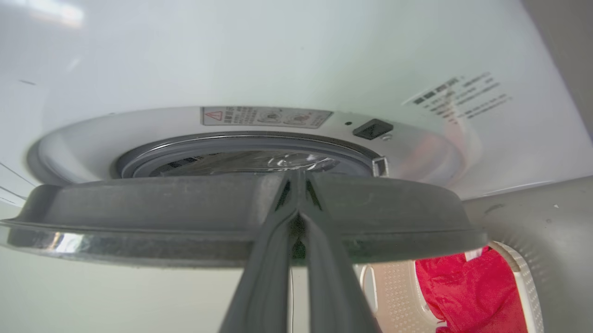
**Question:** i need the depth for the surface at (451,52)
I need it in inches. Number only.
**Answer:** 3.7

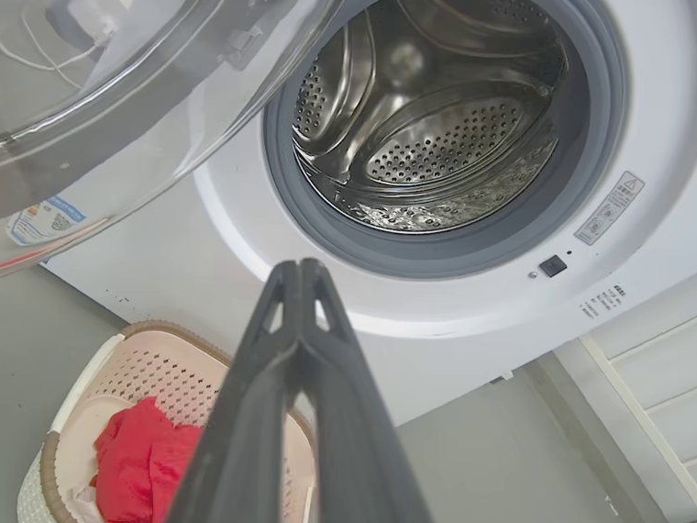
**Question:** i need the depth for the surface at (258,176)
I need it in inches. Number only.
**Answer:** 19.4

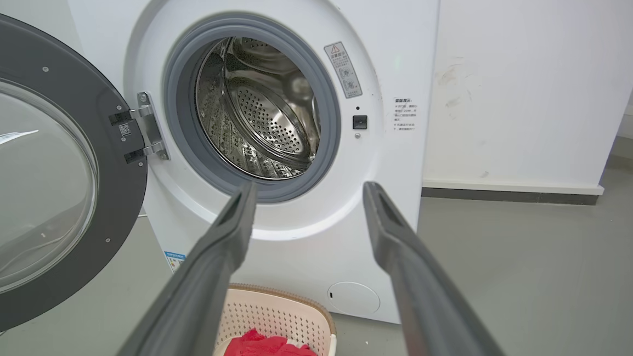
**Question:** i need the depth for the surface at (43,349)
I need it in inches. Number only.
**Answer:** 24.6

